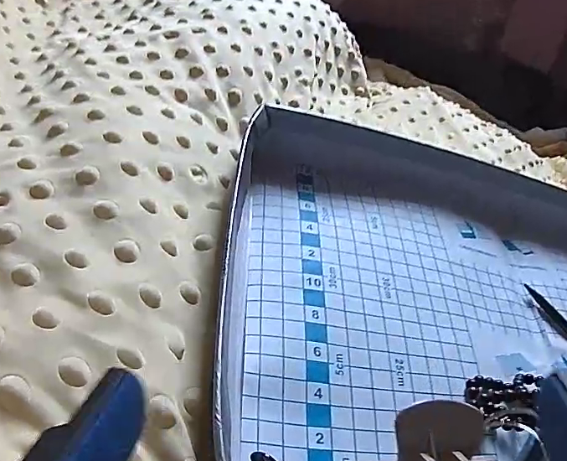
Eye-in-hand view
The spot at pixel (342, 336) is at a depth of 0.223 m.
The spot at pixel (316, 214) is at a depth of 0.283 m.
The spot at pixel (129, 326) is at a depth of 0.170 m.
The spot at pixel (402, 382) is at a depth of 0.214 m.
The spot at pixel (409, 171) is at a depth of 0.324 m.
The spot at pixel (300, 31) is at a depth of 0.427 m.
